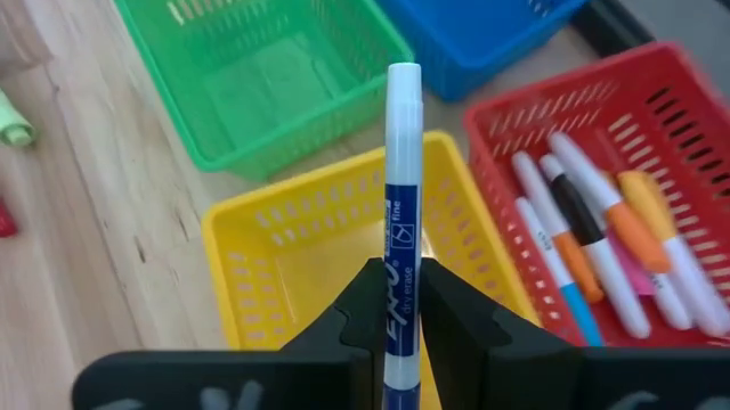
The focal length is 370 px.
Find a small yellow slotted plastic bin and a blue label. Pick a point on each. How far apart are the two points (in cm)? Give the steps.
Small yellow slotted plastic bin: at (292, 235), depth ≈ 19.0 cm
Blue label: at (402, 194), depth ≈ 9.6 cm
Gap in the image plane ≈ 5.0 cm
Depth gap = 19.0 - 9.6 = 9.4 cm
Straight-line distance = √(gap in the image plane² + depth gap²) = √(5.0² + 9.4²) = 10.6 cm
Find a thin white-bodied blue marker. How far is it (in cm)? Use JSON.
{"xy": [404, 106], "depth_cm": 9.4}
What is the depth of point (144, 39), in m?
0.18
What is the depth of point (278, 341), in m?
0.17
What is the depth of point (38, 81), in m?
0.24
